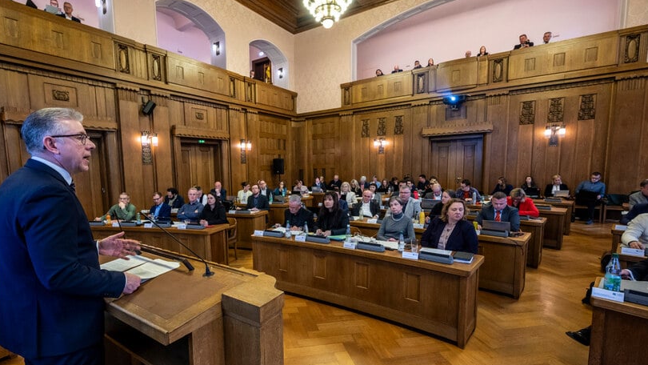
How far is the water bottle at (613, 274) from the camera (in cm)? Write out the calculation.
Edge pixels: (615, 253), (611, 291)
Real size ≈ 27.8 cm
Size in pixels = sqrt((615 - 611)^2 + (291 - 253)^2) = 38 px
Focal length ≈ 300 px
Distance from the camera = focal length * real size / size in pixels = 300 * 27.8 / 38 = 219.5 cm
